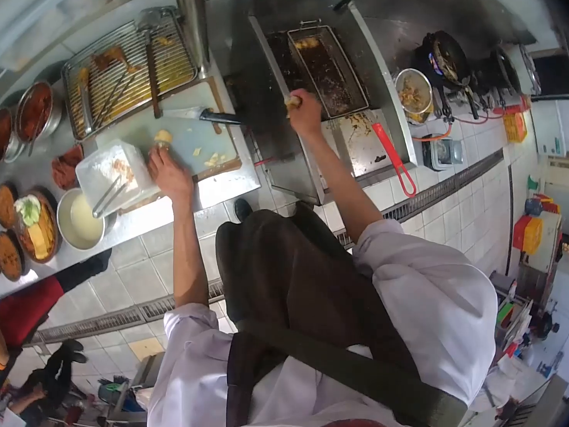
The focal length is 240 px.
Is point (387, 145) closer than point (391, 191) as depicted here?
Yes

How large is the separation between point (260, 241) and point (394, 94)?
2.103 feet

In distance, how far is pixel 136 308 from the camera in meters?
1.456

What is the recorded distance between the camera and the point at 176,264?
46.8 cm

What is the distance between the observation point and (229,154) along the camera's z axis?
1.935ft

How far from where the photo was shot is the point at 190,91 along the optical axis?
53.3 cm

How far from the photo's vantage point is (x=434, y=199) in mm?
1904

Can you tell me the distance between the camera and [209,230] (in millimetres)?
1429

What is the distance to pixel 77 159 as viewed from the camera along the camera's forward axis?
0.466 meters

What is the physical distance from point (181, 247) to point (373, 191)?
59.74 inches

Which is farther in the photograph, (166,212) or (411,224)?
(411,224)

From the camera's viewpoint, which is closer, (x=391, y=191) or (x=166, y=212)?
(x=166, y=212)

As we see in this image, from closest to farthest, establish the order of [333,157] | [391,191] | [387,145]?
[333,157] < [387,145] < [391,191]

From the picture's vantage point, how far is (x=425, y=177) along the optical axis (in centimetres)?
180.3

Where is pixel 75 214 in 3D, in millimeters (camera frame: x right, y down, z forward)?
(-598, -2, 490)

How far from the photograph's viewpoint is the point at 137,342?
147.3 centimetres

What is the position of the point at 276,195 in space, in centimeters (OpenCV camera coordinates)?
(-5.1, -11.4, 151.8)

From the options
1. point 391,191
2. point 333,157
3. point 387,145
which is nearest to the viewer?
point 333,157

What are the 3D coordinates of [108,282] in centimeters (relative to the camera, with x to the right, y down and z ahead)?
(-128.4, 51.5, 133.9)

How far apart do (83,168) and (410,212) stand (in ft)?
6.968

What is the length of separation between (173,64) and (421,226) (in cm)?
210.2

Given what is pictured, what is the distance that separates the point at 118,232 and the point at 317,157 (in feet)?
1.890

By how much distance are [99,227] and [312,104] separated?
2.180 feet
